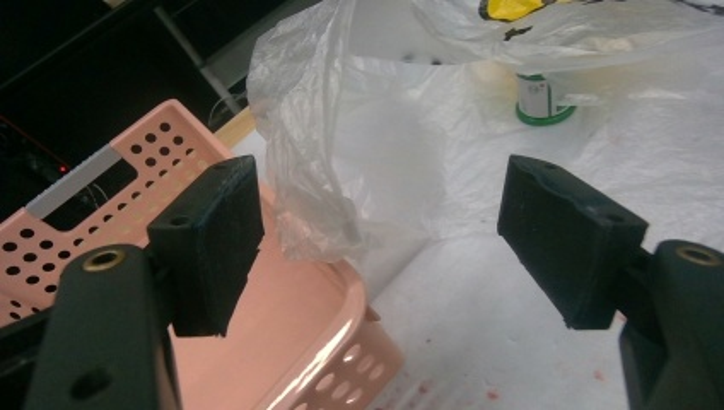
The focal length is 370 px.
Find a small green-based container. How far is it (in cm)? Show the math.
Pixel: (538, 111)
Opposite edges: (544, 126), (546, 81)
Span in pixels = √((546 − 544)² + (126 − 81)²) = 45 px
True span ≈ 2.9 cm
Depth = focal length × true span ÷ span in pixels = 370 × 2.9 ÷ 45 = 23.8 cm
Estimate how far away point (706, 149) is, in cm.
19.9
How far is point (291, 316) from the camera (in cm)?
23.5
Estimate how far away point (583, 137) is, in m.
0.234
